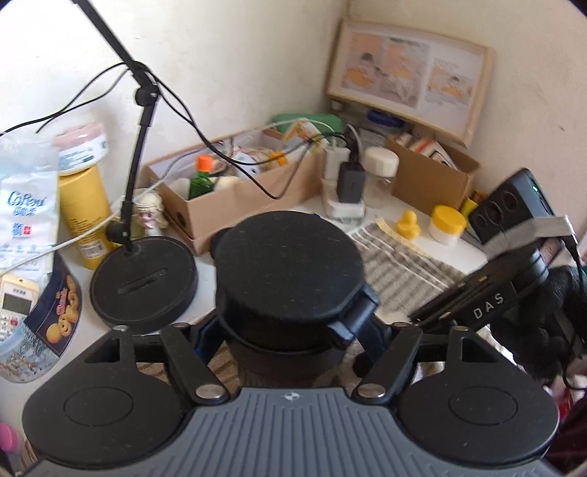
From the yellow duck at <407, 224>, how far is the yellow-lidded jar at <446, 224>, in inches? about 2.9 inches
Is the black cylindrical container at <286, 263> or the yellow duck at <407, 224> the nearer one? the black cylindrical container
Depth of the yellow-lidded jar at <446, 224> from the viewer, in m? about 0.426 meters
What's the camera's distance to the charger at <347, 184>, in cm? about 44.7 centimeters
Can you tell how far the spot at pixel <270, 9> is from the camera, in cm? about 40.1 centimeters
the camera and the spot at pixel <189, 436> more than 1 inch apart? yes
